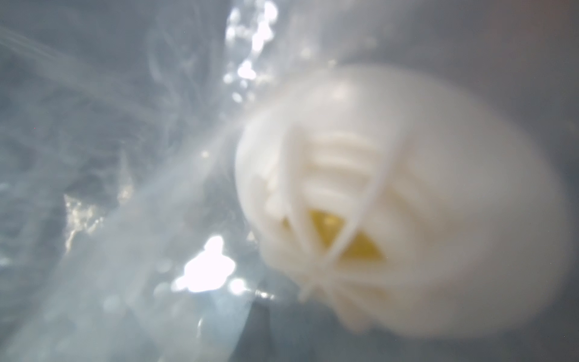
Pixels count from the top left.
Tell me the distance between the camera and the point at (x=256, y=319). In millimeters, please.
77 millimeters

